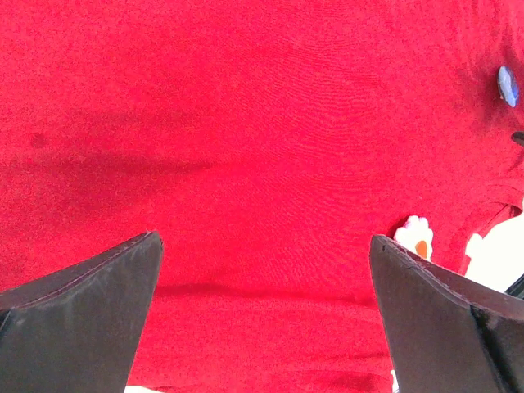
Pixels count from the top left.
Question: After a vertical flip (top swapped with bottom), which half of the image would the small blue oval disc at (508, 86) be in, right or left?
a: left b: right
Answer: b: right

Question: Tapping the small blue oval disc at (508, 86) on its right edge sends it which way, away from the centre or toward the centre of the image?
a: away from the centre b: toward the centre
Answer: b: toward the centre

